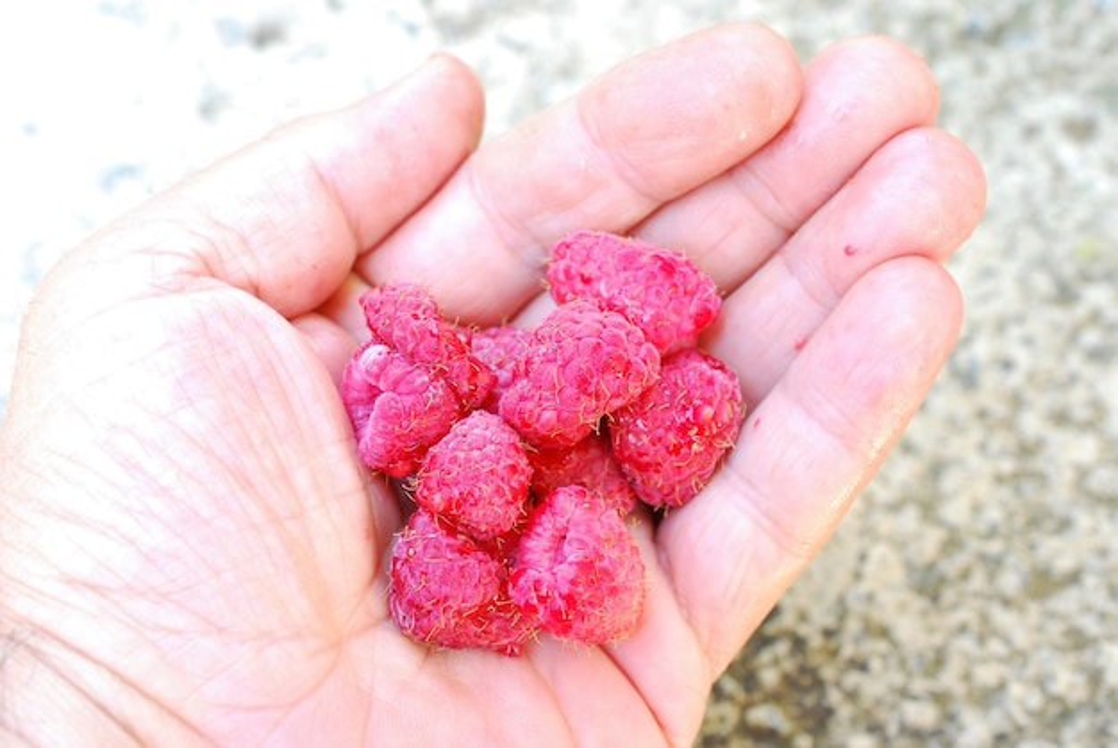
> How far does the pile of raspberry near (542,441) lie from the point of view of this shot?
Approximately 9.8 inches.
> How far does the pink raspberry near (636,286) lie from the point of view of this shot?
Approximately 10.0 inches.
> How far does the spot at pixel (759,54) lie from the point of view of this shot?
Approximately 10.2 inches.
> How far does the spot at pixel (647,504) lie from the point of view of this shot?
Approximately 10.3 inches.
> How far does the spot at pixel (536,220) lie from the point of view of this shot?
Approximately 10.8 inches.
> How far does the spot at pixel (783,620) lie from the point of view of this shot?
Approximately 11.6 inches.
